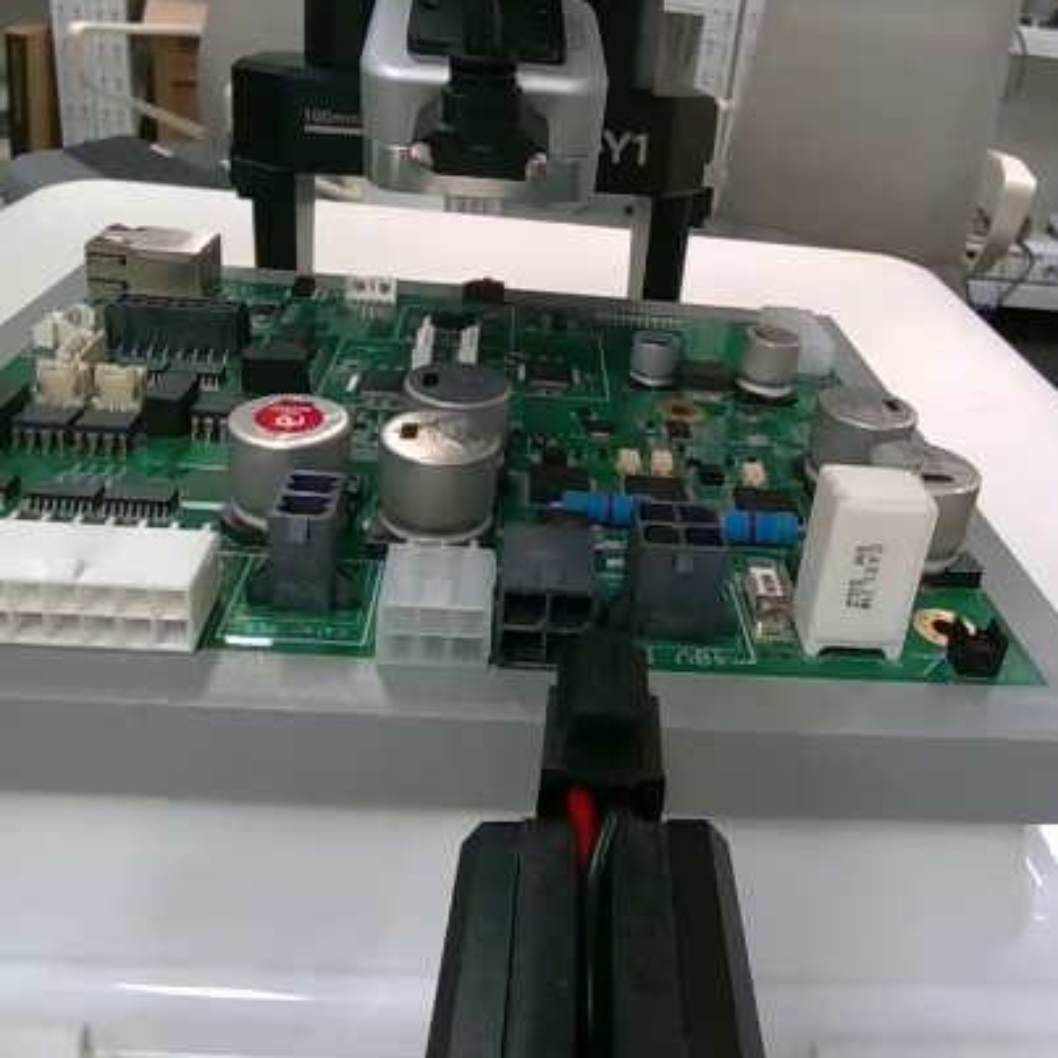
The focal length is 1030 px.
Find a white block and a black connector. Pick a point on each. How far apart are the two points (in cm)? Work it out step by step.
White block: at (862, 550), depth: about 13.1 cm
Black connector: at (557, 581), depth: about 13.5 cm
Gap across the image: about 3.9 cm
Depth gap = 13.5 - 13.1 = 0.4 cm
Distance = sqrt(gap across the image^2 + depth gap^2) = sqrt(3.9^2 + 0.4^2) = 3.9 cm
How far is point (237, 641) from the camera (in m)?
0.13
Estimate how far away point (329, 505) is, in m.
0.14
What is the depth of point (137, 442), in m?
0.18
